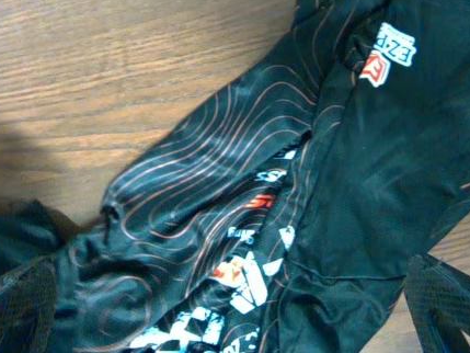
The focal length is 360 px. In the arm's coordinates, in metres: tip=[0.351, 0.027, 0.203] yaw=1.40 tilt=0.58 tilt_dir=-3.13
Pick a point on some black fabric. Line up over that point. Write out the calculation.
Black fabric: pixel (324, 159)
Spot straight below the gripper: (256, 230)
Gap right in the picture ≈ 0.057 m
Gap up in the picture ≈ 0.059 m
Picture right, in the arm's axes = (cos(yaw), sin(yaw)) = (cos(1.40), sin(1.40)) = (0.170, 0.985)
Picture up, in the arm's axes = (-sin(yaw), cos(yaw)) = (-0.985, 0.170)
Move = gap right × picture right + gap up × picture up = 0.057 × (0.170, 0.985) + 0.059 × (-0.985, 0.170) = (-0.048, 0.066) m
Target = tip + move = (0.351, 0.027) + (-0.048, 0.066) = (0.303, 0.093) m
Length of the move = √((-0.048)² + 0.066²) = 0.082 m
Lined up to begin with (within 0.02 m)? 0.082 ≥ 0.02, so no
